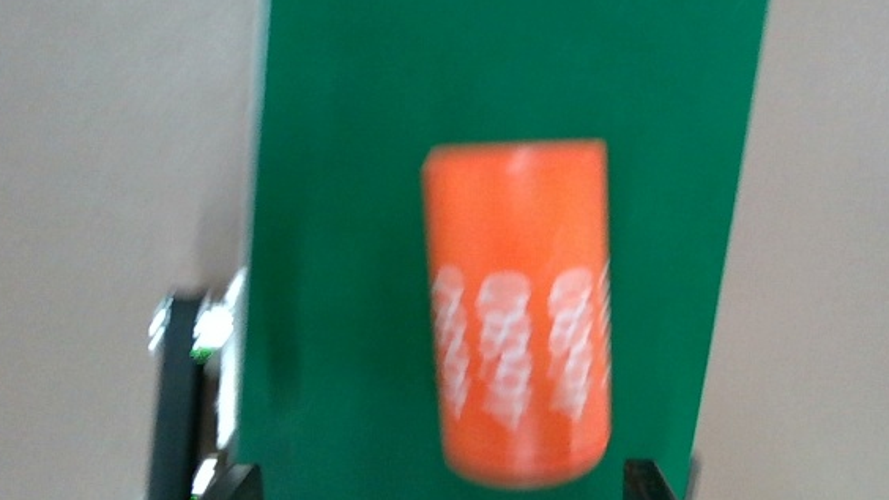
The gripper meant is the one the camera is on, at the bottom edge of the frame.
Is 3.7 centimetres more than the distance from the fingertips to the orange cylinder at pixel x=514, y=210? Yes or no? No
